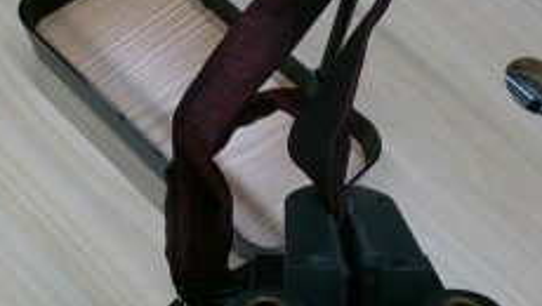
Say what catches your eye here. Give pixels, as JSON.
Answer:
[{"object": "dark red strap", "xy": [229, 111]}]

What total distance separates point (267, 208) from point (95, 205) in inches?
3.56

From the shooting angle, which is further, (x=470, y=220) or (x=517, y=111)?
(x=517, y=111)

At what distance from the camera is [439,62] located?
350 millimetres

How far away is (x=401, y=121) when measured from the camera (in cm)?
32.3

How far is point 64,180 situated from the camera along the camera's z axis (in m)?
0.275

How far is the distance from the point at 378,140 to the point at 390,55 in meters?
0.081

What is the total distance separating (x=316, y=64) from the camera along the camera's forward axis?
0.332m

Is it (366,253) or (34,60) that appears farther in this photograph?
(34,60)

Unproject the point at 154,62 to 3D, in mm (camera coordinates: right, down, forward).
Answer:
(-68, -53, 308)

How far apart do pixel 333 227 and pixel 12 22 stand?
11.63 inches

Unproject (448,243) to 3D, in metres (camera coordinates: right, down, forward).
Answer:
(0.102, 0.052, 0.287)

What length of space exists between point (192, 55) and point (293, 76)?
6.2 centimetres

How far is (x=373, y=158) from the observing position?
29.2 centimetres

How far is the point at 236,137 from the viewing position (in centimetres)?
29.6

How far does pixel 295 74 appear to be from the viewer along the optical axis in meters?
0.320

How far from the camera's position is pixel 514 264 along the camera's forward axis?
0.937 feet
